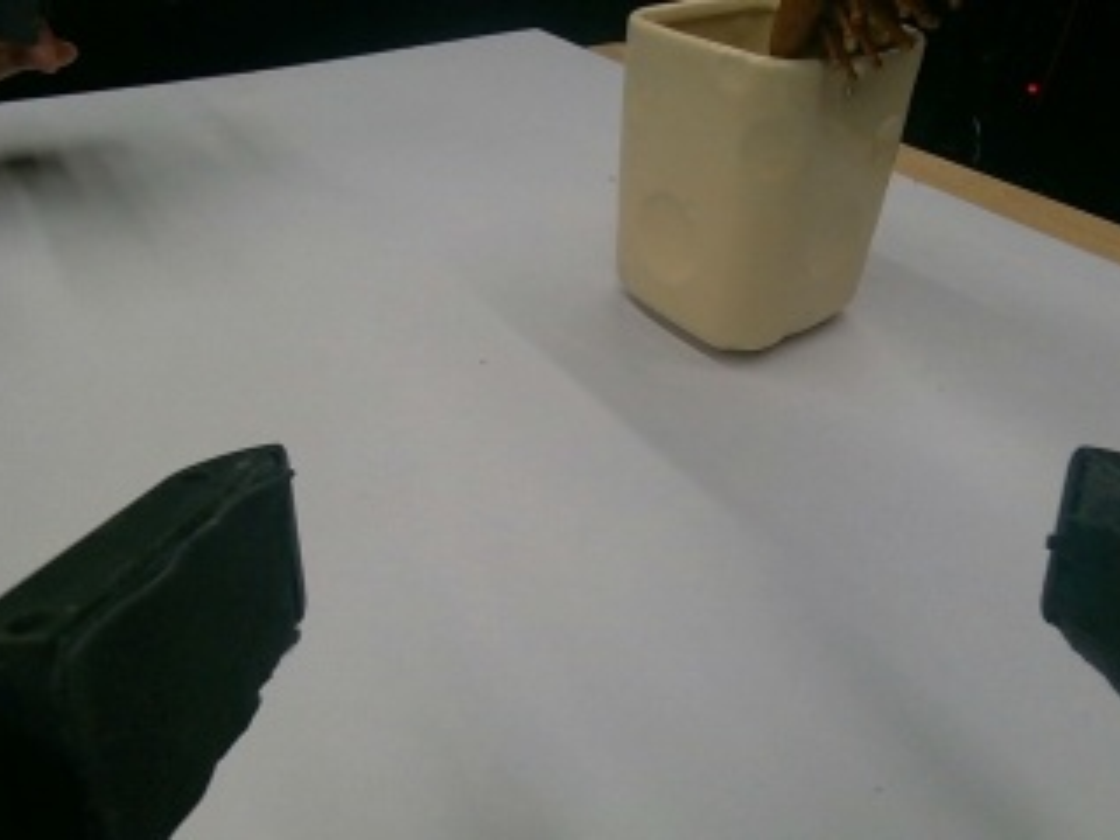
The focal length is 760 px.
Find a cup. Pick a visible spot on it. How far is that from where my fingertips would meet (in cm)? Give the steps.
Where the fingertips would meet: at (664, 464), depth ≈ 11.2 cm
Cup: at (761, 166), depth ≈ 24.0 cm
Ahead = object depth - fingertip depth = 24.0 - 11.2 = 12.8 cm
Right of the fingertips ≈ 4.1 cm
Down from the fingertips ≈ -8.7 cm
Distance = sqrt(ahead^2 + right^2 + down^2) = sqrt(12.8^2 + 4.1^2 + (-8.7)^2) = 16.0 cm
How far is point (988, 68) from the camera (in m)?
1.735
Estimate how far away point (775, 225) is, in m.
0.255
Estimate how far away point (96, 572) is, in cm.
6.2
